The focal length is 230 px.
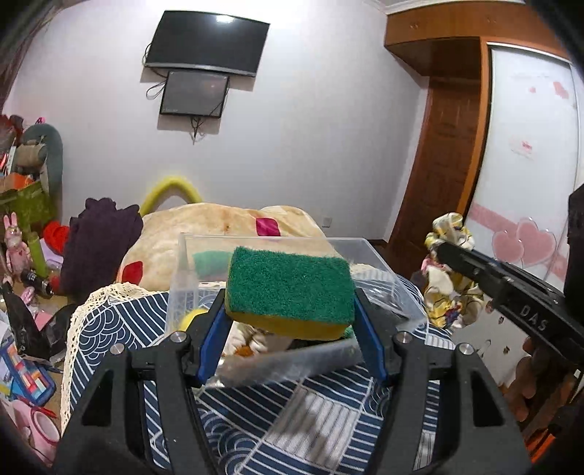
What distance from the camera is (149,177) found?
3.951 feet

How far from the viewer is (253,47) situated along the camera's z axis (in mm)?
1029

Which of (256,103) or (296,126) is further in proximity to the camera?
(296,126)

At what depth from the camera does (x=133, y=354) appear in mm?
62

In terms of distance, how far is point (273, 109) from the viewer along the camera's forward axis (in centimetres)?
134.7

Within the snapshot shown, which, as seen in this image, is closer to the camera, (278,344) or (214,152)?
(278,344)

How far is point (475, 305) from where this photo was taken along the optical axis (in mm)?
118

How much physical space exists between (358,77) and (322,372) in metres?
1.977

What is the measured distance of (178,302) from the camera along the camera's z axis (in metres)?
0.174

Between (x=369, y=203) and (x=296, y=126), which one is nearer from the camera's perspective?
(x=296, y=126)

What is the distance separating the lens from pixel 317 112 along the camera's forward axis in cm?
147.7

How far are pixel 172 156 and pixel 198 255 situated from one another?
4.183 feet

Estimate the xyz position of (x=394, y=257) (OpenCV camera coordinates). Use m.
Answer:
(1.081, 0.216, 2.199)

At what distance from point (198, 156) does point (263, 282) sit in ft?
4.713

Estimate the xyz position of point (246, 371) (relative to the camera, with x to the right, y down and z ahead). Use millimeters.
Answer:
(-36, 106, 152)

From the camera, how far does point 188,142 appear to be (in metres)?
1.223

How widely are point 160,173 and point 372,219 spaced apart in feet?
6.480
